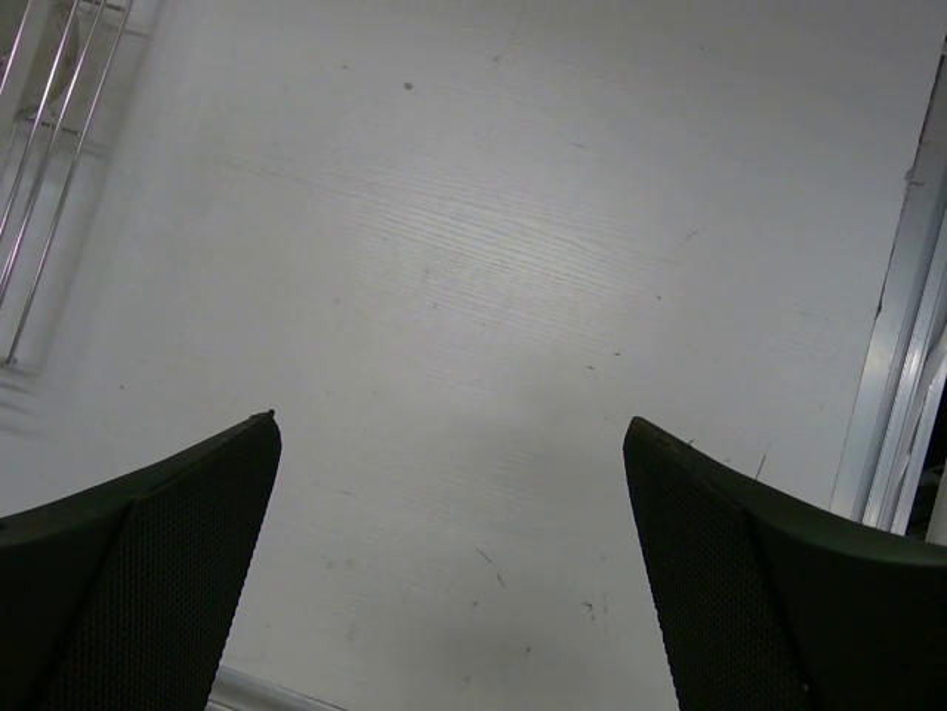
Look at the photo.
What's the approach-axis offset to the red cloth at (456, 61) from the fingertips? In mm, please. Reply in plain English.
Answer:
I don't see a red cloth.
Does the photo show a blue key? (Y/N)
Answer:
N.
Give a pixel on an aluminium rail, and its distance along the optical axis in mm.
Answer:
(895, 326), 420 mm
